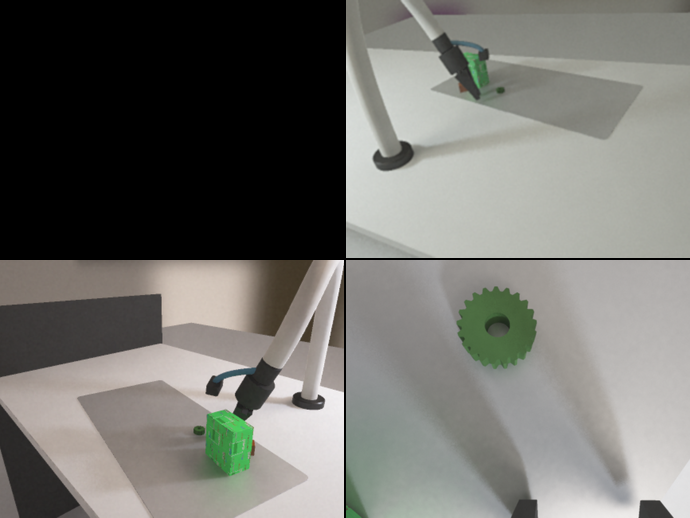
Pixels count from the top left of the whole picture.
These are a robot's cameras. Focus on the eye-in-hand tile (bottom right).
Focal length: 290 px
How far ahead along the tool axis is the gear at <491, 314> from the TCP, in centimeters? about 1.9 centimeters
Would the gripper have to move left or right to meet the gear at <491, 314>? left
